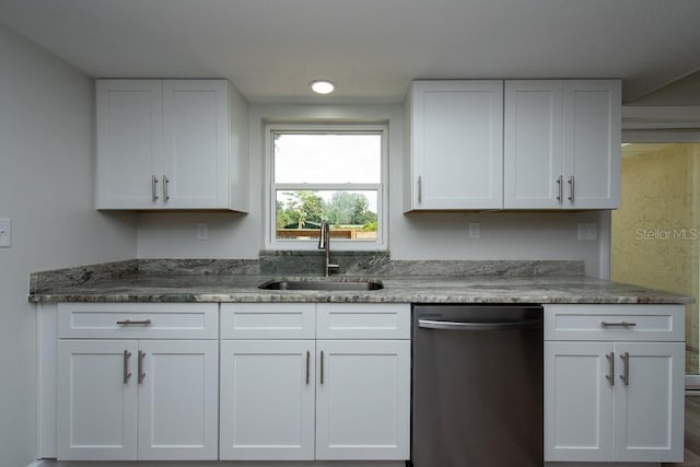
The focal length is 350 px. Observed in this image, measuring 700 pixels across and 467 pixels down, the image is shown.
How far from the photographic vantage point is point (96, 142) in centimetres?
215

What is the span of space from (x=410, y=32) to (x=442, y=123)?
2.12 feet

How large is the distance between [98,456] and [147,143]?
1693 millimetres

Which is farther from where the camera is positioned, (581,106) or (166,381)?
(581,106)

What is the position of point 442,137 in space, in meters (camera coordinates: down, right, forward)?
(-0.59, 0.56, 2.16)

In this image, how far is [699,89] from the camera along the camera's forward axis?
253cm

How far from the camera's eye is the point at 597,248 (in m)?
2.51

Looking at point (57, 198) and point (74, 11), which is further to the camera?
point (57, 198)

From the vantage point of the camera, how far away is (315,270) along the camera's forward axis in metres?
2.54

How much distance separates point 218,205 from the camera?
2174mm

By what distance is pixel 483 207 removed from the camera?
7.11 feet

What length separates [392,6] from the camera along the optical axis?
145 centimetres

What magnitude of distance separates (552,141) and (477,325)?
127 cm

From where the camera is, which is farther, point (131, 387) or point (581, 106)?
point (581, 106)

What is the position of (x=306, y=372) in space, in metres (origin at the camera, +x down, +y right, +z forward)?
(0.68, -0.21, 1.73)

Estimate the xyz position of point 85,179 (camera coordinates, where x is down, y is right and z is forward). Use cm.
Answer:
(-32, -157, 209)

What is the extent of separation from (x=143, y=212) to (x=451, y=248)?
223 centimetres

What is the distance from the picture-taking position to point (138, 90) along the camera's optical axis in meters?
2.14

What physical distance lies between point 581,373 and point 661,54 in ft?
5.59

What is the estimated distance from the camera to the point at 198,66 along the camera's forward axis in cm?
198

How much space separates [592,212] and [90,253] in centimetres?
331
